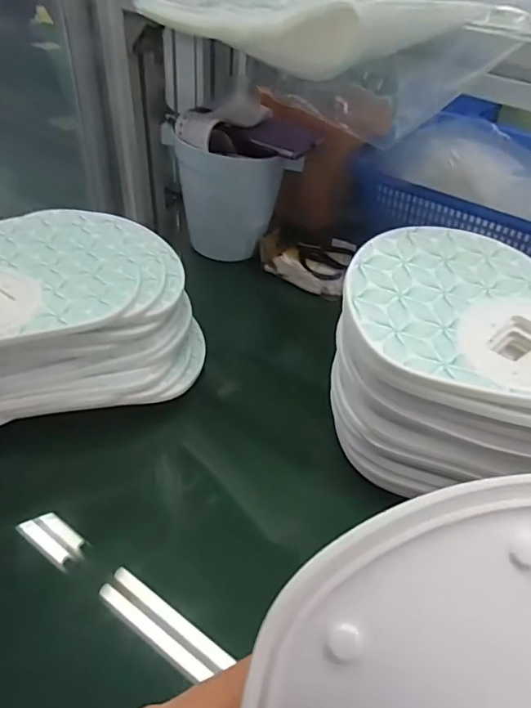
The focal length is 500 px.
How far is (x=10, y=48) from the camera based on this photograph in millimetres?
2152

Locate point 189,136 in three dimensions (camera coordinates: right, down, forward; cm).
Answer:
(-8.5, -24.1, 55.7)

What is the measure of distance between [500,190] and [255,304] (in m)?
0.346

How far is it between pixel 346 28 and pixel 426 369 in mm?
209

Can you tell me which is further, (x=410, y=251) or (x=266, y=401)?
(x=266, y=401)

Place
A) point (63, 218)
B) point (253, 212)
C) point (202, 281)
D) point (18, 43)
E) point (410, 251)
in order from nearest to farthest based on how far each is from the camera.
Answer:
point (410, 251) < point (63, 218) < point (253, 212) < point (202, 281) < point (18, 43)

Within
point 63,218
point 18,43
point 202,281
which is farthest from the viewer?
point 18,43

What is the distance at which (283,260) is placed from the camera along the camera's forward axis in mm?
622

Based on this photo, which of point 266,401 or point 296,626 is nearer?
point 296,626

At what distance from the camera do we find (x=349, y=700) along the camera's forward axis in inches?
4.57

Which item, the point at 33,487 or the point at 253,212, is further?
the point at 253,212

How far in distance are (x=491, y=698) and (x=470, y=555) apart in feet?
0.101

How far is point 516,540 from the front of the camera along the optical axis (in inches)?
4.79

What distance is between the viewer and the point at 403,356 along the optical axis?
31.2 centimetres

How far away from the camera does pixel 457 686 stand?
115mm

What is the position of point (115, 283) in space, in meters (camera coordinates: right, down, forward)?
(-0.126, -0.059, 0.422)

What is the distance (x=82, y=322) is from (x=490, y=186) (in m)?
0.515

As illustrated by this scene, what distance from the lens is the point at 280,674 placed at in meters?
0.118

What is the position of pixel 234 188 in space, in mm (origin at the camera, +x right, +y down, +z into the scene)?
(-35, -188, 572)

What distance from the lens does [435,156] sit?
0.632 meters

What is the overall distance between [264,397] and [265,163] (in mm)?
552

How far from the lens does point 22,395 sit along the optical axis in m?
0.413
